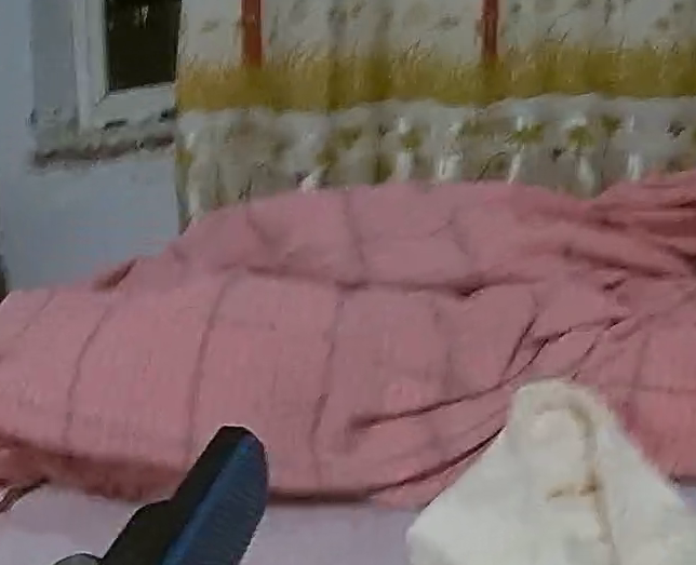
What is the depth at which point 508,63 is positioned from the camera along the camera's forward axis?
1041 mm

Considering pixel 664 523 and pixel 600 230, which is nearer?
pixel 664 523

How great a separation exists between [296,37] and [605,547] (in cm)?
86.7

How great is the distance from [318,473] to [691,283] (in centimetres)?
46.7

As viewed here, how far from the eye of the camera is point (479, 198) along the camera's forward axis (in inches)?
30.59

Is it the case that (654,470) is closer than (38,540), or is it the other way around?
(654,470)

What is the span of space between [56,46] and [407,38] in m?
0.84

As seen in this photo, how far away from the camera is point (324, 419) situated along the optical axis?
56.9cm

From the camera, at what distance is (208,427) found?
54.3 cm

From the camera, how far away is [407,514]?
0.56 m

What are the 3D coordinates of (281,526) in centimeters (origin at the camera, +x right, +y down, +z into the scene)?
(-6.5, 21.3, 55.9)

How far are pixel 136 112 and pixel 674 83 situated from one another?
113.1 centimetres

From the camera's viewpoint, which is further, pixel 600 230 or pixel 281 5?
pixel 281 5

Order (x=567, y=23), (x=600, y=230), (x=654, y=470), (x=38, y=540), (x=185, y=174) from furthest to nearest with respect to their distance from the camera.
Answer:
(x=185, y=174) > (x=567, y=23) > (x=600, y=230) > (x=38, y=540) > (x=654, y=470)

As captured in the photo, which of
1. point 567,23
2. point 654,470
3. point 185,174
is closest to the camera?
point 654,470

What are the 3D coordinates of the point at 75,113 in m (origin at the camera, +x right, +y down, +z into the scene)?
(-0.666, -0.386, 1.463)

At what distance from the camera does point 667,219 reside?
711 millimetres

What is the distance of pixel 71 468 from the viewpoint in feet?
2.01

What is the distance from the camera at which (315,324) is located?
60.5cm

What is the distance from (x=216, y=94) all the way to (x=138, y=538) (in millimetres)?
1114

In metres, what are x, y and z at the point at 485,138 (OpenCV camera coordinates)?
(0.230, -0.244, 1.093)

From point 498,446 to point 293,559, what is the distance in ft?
0.65

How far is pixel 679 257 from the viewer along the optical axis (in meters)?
0.71
